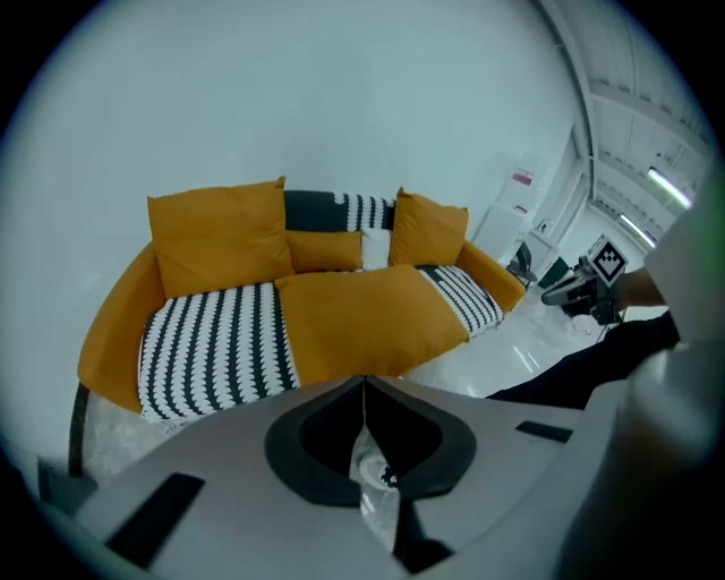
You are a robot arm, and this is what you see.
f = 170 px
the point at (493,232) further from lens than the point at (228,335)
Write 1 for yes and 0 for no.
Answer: 1
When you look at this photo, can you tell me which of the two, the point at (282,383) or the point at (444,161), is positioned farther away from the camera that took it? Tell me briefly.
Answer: The point at (444,161) is deeper.
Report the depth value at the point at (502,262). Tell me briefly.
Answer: 46.3 inches, roughly.
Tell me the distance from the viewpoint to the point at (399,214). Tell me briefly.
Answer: Roughly 28.8 inches from the viewpoint.
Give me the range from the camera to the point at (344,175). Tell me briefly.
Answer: Roughly 26.8 inches from the viewpoint.
